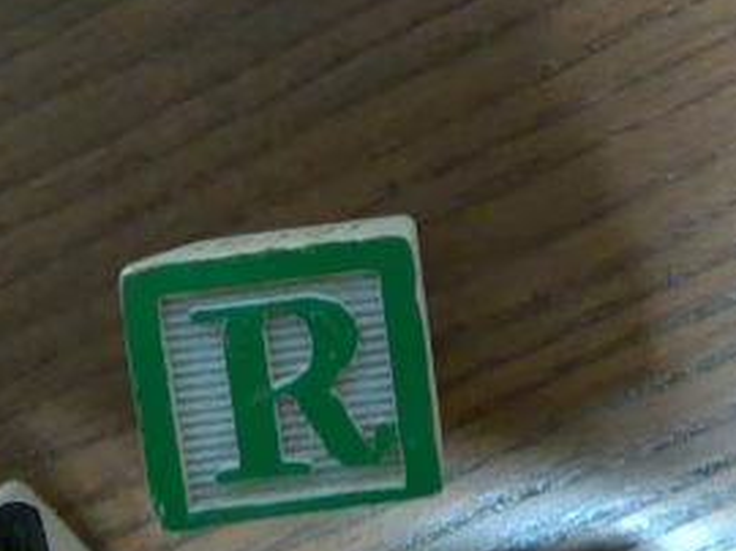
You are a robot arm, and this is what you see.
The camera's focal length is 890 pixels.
- Could you tell me whether the green-marked cube would fit into a gap 19 mm wide?
- No
- What's the distance from my viewpoint to the green-marked cube?
- About 88 mm from the camera.
